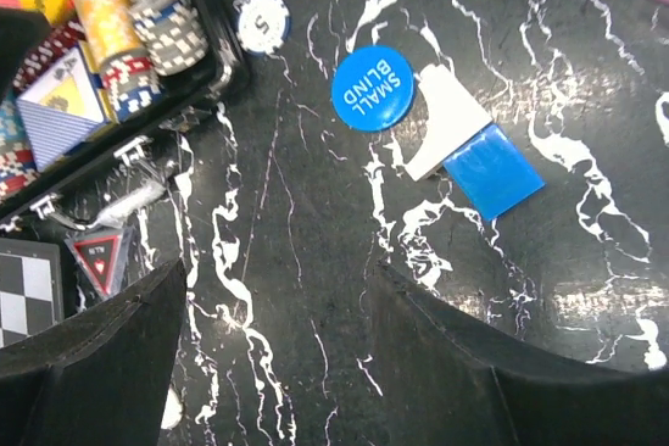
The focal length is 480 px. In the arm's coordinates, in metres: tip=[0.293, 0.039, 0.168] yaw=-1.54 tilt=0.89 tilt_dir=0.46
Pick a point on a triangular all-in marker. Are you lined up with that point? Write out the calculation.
Triangular all-in marker: at (99, 252)
Spot straight below the gripper: (396, 222)
Offset right in the image ~ -0.240 m
Offset up in the image ~ -0.038 m
Image right, in the arm's axes = (cos(yaw), sin(yaw)) = (cos(-1.54), sin(-1.54)) = (0.031, -1.000)
Image up, in the arm's axes = (-sin(yaw), cos(yaw)) = (1.000, 0.031)
Move = offset right * image right + offset up * image up = -0.240 * (0.031, -1.000) + (-0.038) * (1.000, 0.031) = (-0.045, 0.239) m
Goal = tip + move = (0.293, 0.039) + (-0.045, 0.239) = (0.248, 0.278) m
Length of the move = sqrt((-0.045)**2 + 0.239**2) = 0.243 m
Lined up (within 0.02 m)? 0.243 >= 0.02, so no
